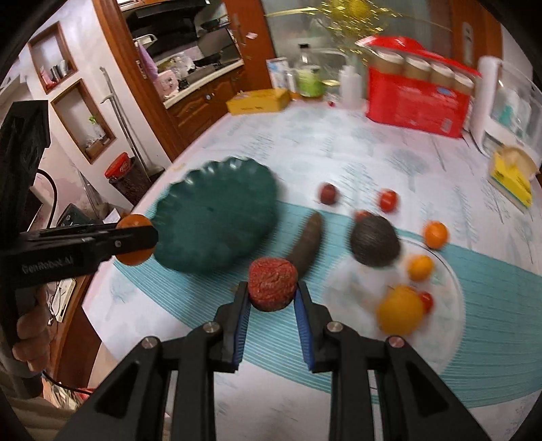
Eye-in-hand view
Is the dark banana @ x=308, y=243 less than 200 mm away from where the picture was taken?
no
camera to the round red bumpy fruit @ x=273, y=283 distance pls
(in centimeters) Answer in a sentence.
From where the picture was taken, the round red bumpy fruit @ x=273, y=283 is about 10.9 cm away.
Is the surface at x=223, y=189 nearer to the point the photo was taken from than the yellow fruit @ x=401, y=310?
no
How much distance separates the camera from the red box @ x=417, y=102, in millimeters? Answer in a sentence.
The camera is separated from the red box @ x=417, y=102 by 308 mm.
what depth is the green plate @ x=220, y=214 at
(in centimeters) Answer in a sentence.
The depth of the green plate @ x=220, y=214 is 32.5 cm.
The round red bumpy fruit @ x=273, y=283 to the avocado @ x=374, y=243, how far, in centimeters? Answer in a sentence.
The round red bumpy fruit @ x=273, y=283 and the avocado @ x=374, y=243 are 14.2 cm apart.
